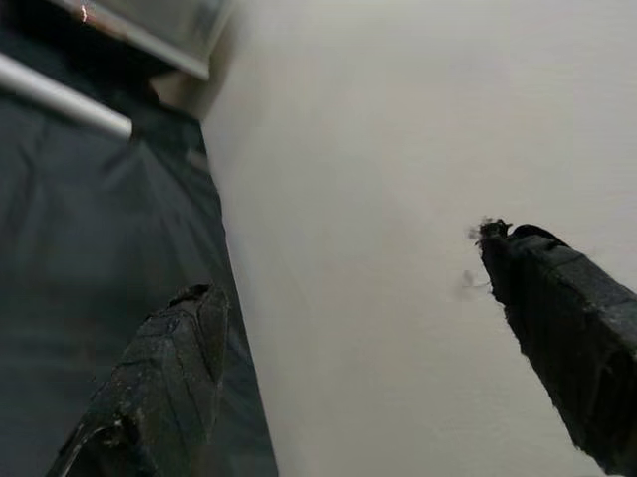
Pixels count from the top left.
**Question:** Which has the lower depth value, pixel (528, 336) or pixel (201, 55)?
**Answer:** Pixel (528, 336)

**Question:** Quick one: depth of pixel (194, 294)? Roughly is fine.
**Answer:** 93 millimetres

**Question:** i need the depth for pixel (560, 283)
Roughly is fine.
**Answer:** 75 millimetres

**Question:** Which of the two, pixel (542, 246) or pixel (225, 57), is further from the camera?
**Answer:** Pixel (225, 57)

